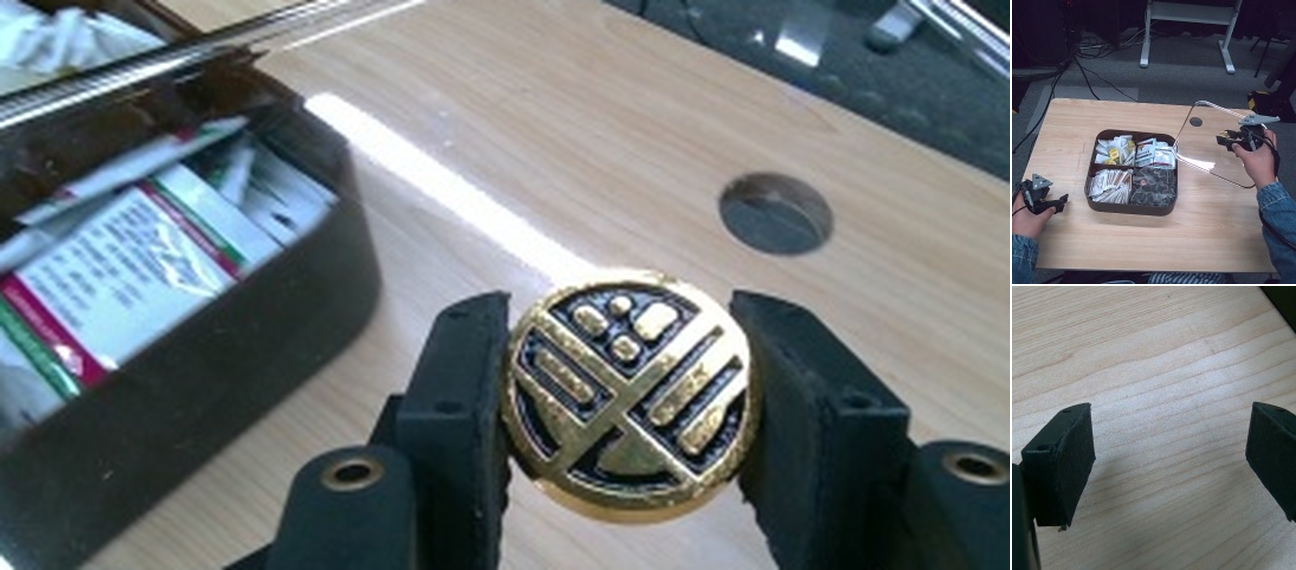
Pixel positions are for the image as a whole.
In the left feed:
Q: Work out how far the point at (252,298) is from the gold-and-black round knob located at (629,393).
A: approx. 6.2 in
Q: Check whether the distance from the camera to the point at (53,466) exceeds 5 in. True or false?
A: true
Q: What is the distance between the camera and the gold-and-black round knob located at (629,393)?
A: approx. 3.4 in
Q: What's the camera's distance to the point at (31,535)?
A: approx. 8.0 in
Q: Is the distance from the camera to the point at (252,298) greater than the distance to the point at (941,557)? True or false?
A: true
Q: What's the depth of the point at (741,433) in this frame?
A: approx. 3.3 in
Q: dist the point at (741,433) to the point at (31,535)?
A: approx. 8.0 in
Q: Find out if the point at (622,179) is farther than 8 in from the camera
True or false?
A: true
